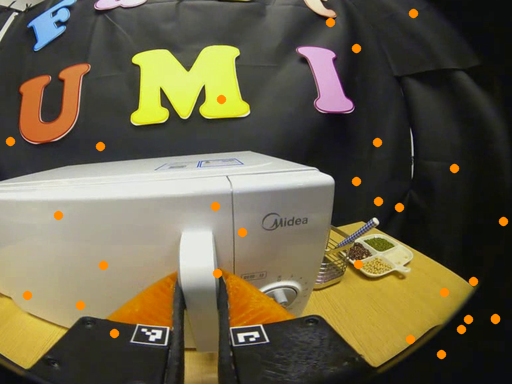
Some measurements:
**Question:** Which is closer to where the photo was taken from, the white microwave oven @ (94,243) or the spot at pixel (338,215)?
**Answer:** the white microwave oven @ (94,243)

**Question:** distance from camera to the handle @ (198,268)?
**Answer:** approximately 4.2 inches

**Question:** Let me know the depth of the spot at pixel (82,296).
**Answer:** approximately 4.6 inches

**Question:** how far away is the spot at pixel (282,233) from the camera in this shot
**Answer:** approximately 5.5 inches

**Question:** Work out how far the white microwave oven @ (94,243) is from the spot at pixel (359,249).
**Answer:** approximately 17.3 inches

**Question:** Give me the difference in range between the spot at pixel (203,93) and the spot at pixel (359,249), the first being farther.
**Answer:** approximately 5.6 inches

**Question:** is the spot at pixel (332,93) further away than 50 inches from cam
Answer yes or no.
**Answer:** no

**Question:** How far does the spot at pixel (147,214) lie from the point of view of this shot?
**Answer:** approximately 4.4 inches

